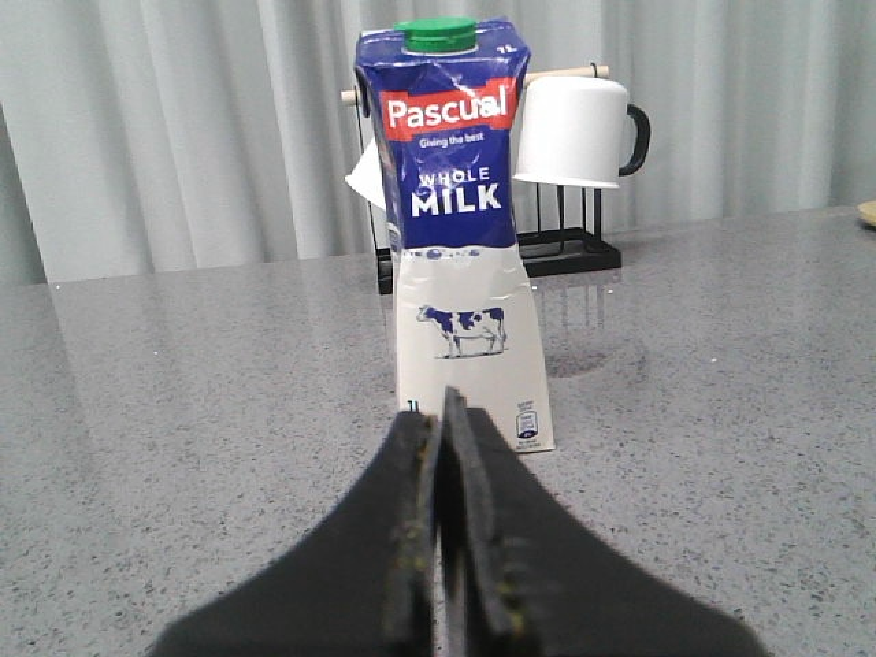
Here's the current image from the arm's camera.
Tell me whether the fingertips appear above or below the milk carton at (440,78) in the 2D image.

In the 2D image, the fingertips are below the milk carton at (440,78).

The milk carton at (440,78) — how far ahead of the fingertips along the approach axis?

7.3 inches from the fingertips.

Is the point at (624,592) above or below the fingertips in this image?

The point at (624,592) appears below the fingertips in the image.

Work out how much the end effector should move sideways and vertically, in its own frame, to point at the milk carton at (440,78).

Go 0.1 inches to the right and 2.4 inches up.

